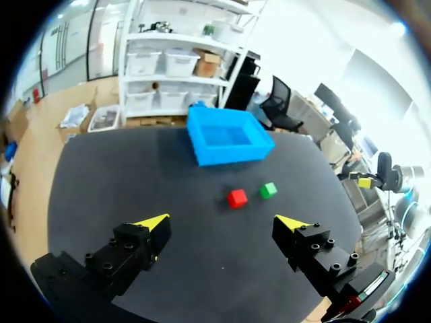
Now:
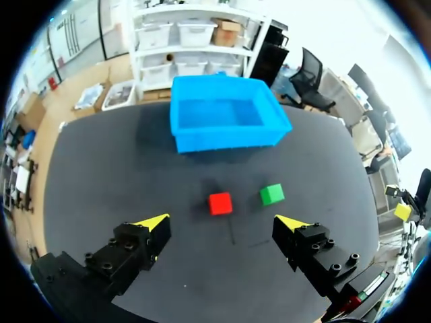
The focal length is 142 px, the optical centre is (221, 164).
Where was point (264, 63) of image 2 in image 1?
[237, 92]
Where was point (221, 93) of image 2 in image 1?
[220, 122]
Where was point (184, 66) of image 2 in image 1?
[167, 95]
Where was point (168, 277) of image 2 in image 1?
[207, 263]
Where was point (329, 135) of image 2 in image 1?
[300, 149]
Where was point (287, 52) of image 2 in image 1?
[258, 80]
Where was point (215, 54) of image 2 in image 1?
[194, 84]
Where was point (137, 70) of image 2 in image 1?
[122, 95]
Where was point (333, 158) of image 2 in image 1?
[305, 165]
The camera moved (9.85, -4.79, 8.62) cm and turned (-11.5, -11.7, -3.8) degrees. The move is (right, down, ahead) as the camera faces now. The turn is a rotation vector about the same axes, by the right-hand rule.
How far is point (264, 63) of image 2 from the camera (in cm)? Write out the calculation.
In image 1: (237, 92)
Lens distortion: too large to triangulate
Depth by eye ≈ 122.8 cm
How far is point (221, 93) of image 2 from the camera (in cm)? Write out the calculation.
In image 1: (220, 122)
Lens distortion: too large to triangulate
Depth by eye ≈ 33.0 cm
